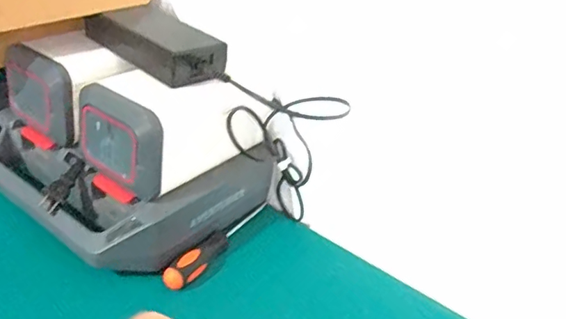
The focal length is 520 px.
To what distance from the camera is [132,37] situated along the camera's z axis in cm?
58.9

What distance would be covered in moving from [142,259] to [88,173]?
0.114 meters

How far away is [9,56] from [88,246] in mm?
234

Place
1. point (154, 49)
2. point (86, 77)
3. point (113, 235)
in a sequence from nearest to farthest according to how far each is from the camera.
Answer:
1. point (113, 235)
2. point (86, 77)
3. point (154, 49)

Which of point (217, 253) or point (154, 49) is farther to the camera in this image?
point (154, 49)

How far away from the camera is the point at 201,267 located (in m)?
0.514

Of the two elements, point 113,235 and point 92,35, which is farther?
point 92,35

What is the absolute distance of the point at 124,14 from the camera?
575 mm

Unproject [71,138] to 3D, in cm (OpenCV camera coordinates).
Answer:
(-23.0, -2.3, 53.5)

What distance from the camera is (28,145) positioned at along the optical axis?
0.584m

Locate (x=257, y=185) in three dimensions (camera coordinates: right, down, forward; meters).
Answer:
(-0.031, 0.031, 0.607)

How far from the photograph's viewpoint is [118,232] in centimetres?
46.9

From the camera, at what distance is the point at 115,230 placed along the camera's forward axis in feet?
1.545

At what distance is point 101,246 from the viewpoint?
464mm

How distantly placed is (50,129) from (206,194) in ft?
0.631

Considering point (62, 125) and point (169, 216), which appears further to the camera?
point (62, 125)

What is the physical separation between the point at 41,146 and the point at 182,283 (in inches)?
9.41

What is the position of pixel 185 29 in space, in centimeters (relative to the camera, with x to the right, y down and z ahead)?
(-12.0, -15.7, 62.2)

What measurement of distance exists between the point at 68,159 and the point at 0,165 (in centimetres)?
9.4

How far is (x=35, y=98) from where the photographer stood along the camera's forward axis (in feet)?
1.768

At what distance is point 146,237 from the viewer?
0.473 metres

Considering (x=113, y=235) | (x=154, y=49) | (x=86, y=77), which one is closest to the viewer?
(x=113, y=235)

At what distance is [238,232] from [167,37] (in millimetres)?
249
